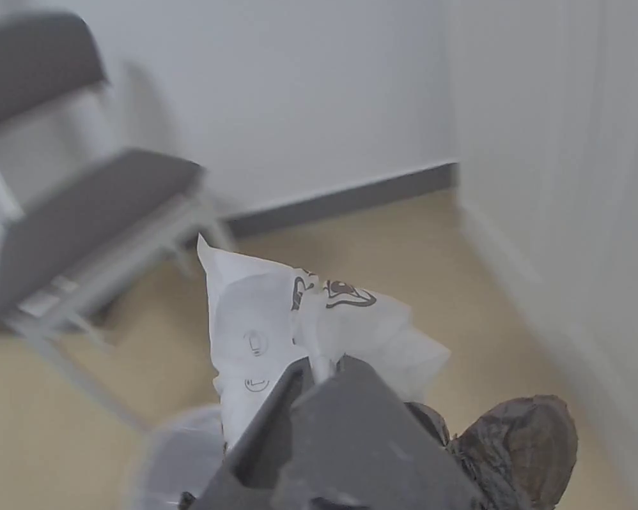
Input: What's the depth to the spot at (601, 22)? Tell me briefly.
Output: In camera coordinates, the spot at (601, 22) has a depth of 216 millimetres.
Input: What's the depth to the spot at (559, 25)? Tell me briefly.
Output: In camera coordinates, the spot at (559, 25) has a depth of 275 millimetres.
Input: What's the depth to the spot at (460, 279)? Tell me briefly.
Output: In camera coordinates, the spot at (460, 279) has a depth of 790 millimetres.
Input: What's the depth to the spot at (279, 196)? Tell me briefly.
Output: In camera coordinates, the spot at (279, 196) has a depth of 992 millimetres.
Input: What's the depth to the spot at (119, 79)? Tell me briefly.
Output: In camera coordinates, the spot at (119, 79) has a depth of 717 millimetres.
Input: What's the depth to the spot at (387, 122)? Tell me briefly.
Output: In camera coordinates, the spot at (387, 122) has a depth of 865 millimetres.
